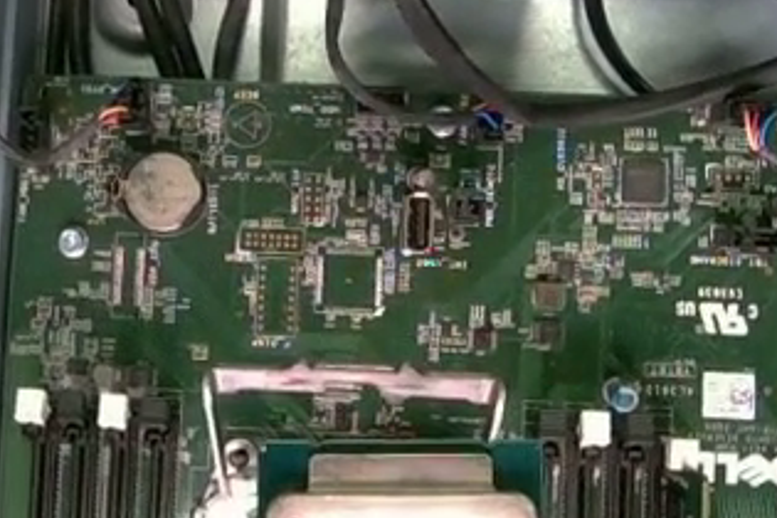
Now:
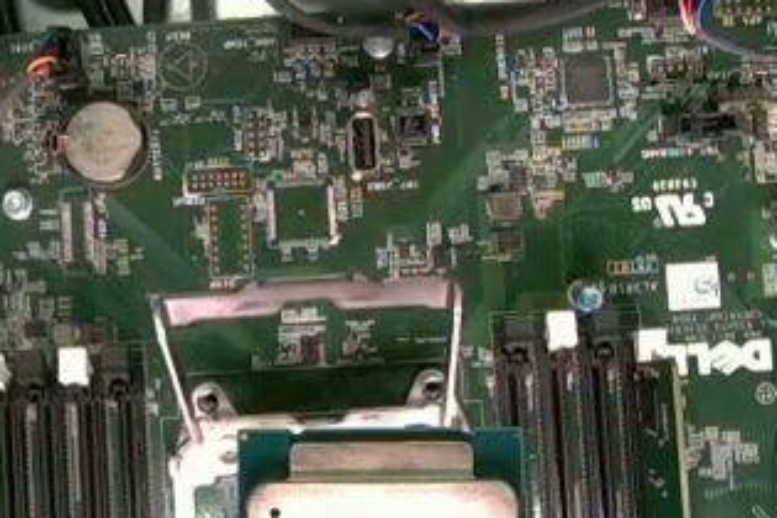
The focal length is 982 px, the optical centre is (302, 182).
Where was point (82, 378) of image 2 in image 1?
[120, 423]
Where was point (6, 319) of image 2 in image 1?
[50, 353]
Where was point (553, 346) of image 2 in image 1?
[585, 443]
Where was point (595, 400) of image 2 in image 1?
[620, 500]
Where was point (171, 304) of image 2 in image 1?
[220, 372]
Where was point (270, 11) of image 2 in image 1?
[338, 81]
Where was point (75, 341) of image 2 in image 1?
[115, 383]
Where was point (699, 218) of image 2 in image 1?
[741, 329]
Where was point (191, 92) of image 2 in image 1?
[253, 151]
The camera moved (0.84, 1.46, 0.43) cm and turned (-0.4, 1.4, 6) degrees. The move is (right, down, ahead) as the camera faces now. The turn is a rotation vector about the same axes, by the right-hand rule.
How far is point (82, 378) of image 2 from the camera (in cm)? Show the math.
Match in image 1: (120, 423)
Lens distortion: small
With the camera's turn undone = (120, 423) rotated by (0.4, -1.4, -6) degrees = (121, 436)
Disparity in y = 436 - 378 = 58 px
Pixels from centre = 436 - 182 = 254 px
Depth = (focal length * move down - pixels from centre * move ahead) / disparity = (982 * 1.46 - 254 * 0.43) / 58 = (1433.72 - 109.22) / 58 = 1324.5 / 58 = 22.8 cm
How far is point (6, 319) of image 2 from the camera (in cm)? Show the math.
Match in image 1: (50, 353)
Lens distortion: small
With the camera's turn undone = (50, 353) rotated by (0.4, -1.4, -6) degrees = (44, 374)
Disparity in y = 374 - 319 = 55 px
Pixels from centre = 374 - 182 = 192 px
Depth = (focal length * move down - pixels from centre * move ahead) / disparity = (982 * 1.46 - 192 * 0.43) / 55 = (1433.72 - 82.56) / 55 = 1351.16 / 55 = 24.6 cm
